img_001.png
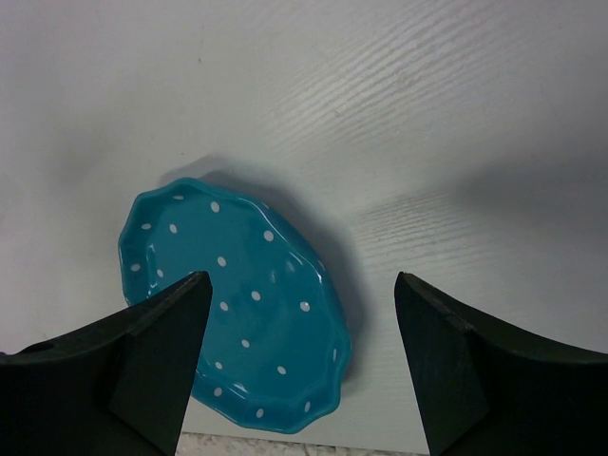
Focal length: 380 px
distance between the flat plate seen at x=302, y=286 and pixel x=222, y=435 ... 22.1 cm
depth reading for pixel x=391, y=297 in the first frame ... 21.4 cm
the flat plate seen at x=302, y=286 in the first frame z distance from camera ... 23.0 cm
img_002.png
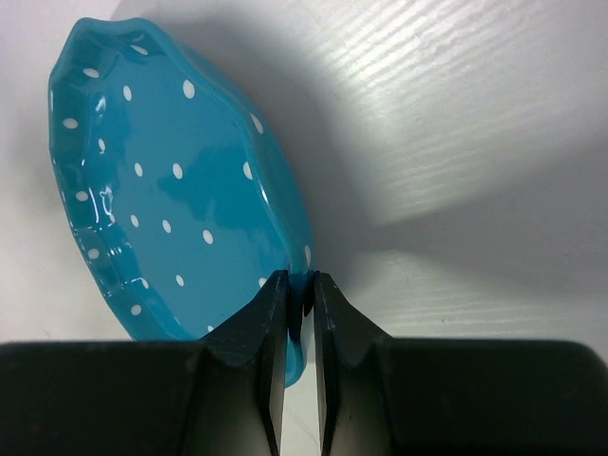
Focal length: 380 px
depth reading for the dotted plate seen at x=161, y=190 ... 19.7 cm
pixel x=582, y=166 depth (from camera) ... 10.8 cm
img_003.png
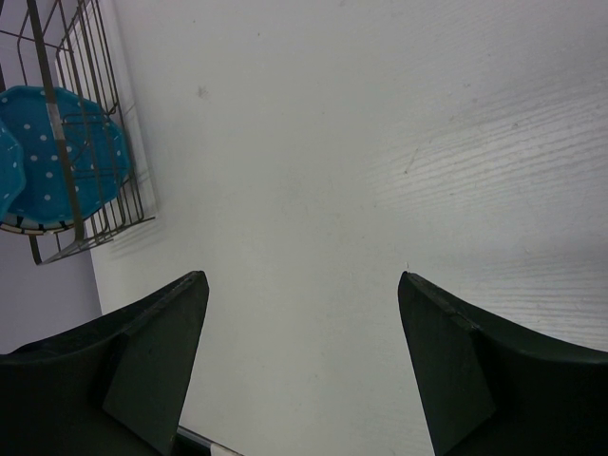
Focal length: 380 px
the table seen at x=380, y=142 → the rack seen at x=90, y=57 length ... 55.3 cm
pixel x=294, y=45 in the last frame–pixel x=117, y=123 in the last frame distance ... 37.9 cm
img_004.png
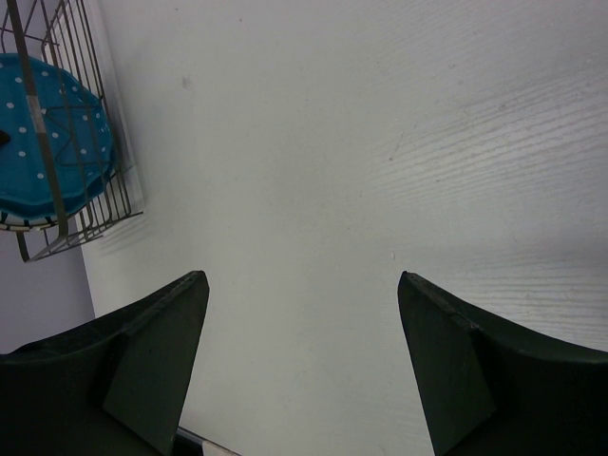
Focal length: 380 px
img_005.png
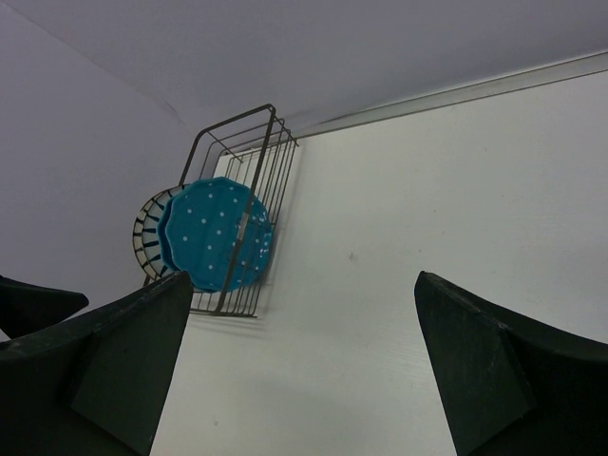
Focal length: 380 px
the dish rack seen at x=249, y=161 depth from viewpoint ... 87.0 cm
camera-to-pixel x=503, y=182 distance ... 47.7 cm
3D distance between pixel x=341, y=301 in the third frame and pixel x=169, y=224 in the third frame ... 29.8 cm
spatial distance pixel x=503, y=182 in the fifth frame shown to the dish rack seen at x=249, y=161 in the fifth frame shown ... 55.4 cm
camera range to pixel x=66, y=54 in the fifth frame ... 74.9 cm
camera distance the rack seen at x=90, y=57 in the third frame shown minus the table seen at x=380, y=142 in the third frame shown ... 32.0 cm
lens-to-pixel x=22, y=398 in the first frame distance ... 5.2 cm
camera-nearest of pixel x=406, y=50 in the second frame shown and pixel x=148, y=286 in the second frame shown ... Pixel x=406, y=50 in the second frame shown
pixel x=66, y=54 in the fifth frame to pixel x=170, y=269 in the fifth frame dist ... 51.5 cm
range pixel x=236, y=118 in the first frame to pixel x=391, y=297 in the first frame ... 13.9 cm
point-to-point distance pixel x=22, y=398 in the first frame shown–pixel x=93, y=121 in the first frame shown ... 28.4 cm
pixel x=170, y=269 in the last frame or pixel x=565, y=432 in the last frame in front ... Pixel x=565, y=432 in the last frame
